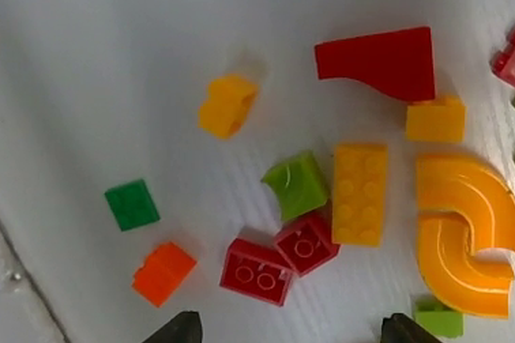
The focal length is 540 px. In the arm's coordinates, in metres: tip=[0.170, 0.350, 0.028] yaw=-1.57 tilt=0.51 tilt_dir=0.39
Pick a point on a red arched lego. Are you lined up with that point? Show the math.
Red arched lego: pixel (391, 63)
Where the gripper would land: (312, 269)
Gap right in the picture ≈ 0.023 m
Gap up in the picture ≈ 0.066 m
Picture right, in the arm's axes = (cos(yaw), sin(yaw)) = (cos(-1.57), sin(-1.57)) = (0.001, -1.000)
Picture up, in the arm's axes = (-sin(yaw), cos(yaw)) = (1.000, 0.001)
Move = gap right × picture right + gap up × picture up = 0.023 × (0.001, -1.000) + 0.066 × (1.000, 0.001) = (0.066, -0.023) m
Target = tip + move = (0.170, 0.350) + (0.066, -0.023) = (0.236, 0.327) m
Length of the move = √(0.066² + (-0.023)²) = 0.070 m
Lined up (within 0.02 m)? 0.070 ≥ 0.02, so no
